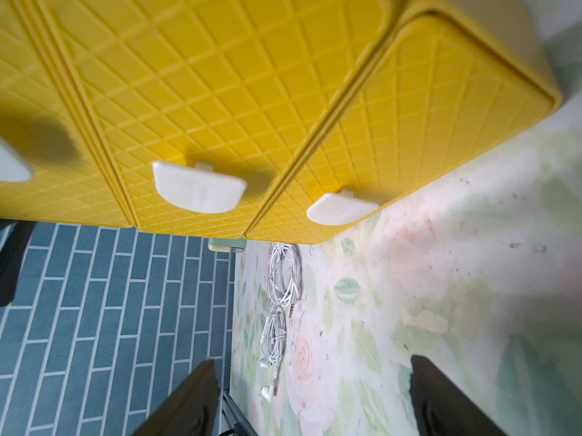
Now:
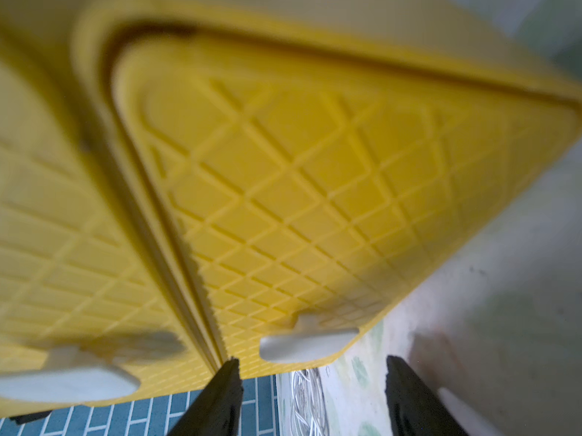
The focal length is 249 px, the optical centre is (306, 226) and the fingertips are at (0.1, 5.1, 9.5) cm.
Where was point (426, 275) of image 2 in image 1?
[433, 179]
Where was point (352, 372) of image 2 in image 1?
[339, 248]
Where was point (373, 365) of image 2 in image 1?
[362, 241]
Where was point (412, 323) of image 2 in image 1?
[406, 212]
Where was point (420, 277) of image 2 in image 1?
[428, 180]
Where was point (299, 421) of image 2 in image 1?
[273, 287]
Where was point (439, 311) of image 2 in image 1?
[430, 203]
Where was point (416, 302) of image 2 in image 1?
[414, 198]
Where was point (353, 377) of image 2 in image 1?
[339, 251]
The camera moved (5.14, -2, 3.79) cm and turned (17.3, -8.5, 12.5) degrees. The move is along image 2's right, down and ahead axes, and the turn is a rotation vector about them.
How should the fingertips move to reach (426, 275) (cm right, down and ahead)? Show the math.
Same point in image 1: (433, 179)
Lens distortion: small
Without the rotation = (433, 179) rotated by (-17.3, 8.5, -12.5) degrees = (473, 221)
Disparity in y = 221 - 275 = -54 px
Pixels from centre = 221 - 226 = -5 px
Depth = (focal length * move down - pixels from centre * move ahead) / disparity = (249 * (-2) - (-5) * 3.79) / (-54) = (-498 - (-18.95)) / (-54) = -479.05 / (-54) = 8.9 cm
Right of the camera = (x - centre x) * depth / focal length = (426 - 306) * 8.9 / 249 = 4.3 cm
Down from the camera = (y - centre y) * depth / focal length = (275 - 226) * 8.9 / 249 = 1.8 cm
From the fingertips = (right, down, depth) - fingertips = (4.3, 1.8, 8.9) - (0.1, 5.1, 9.5) = (4.2, -3.3, -0.6) cm
Would the fingertips close on that exact spot? no
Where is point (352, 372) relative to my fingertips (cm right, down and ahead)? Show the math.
Same point in image 1: (339, 248)
Lens distortion: small, but non-square pixels can throw off triangulation
Estimated depth ~ 13.8 cm
Right of the camera ~ 2.5 cm
Down from the camera ~ 7.5 cm
From the fingertips = (right, down, depth) - fingertips = (2.5, 7.5, 13.8) - (0.1, 5.1, 9.5) = (2.4, 2.4, 4.3) cm
Would the fingertips close on that exact spot? no
